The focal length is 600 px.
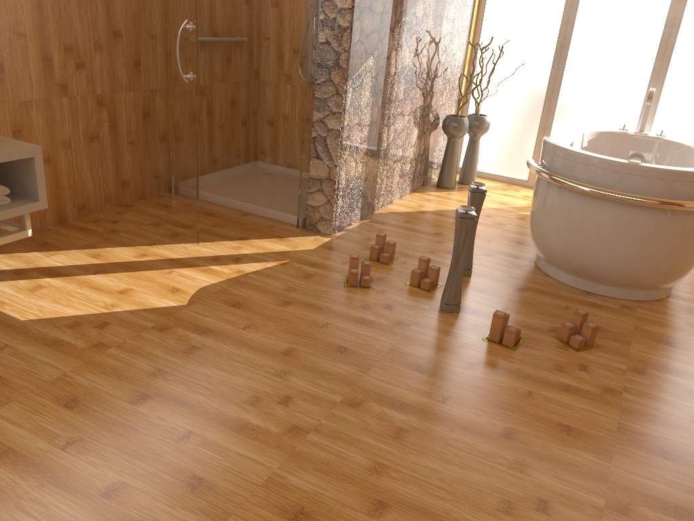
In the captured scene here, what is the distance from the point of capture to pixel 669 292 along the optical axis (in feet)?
10.0

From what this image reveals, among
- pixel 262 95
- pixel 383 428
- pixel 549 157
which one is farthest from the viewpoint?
pixel 262 95

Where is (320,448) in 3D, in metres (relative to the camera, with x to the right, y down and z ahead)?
(-0.08, 0.55, 1.77)

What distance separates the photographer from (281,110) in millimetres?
4470

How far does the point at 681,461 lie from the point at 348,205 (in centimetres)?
211

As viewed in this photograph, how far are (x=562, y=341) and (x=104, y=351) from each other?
180 cm

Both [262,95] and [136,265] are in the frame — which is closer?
[136,265]

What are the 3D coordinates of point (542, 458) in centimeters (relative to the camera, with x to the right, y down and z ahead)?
(59, 60, 182)

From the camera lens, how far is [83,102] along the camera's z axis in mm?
3167

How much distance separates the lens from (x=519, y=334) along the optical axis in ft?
8.15

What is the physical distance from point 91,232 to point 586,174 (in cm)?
248

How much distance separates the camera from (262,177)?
173 inches

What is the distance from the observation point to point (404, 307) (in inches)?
105

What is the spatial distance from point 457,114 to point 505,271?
1.67 metres

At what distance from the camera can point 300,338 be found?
234cm

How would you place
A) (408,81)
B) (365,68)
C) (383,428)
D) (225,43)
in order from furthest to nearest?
(225,43) > (408,81) > (365,68) > (383,428)

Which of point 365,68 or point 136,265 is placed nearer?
point 136,265

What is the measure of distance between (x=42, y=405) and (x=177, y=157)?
1982 mm

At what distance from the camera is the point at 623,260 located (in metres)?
2.78

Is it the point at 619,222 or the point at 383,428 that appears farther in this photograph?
the point at 619,222

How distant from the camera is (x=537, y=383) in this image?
220cm

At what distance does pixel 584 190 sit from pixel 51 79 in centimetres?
260

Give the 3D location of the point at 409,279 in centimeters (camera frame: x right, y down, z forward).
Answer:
(31, 9, 297)
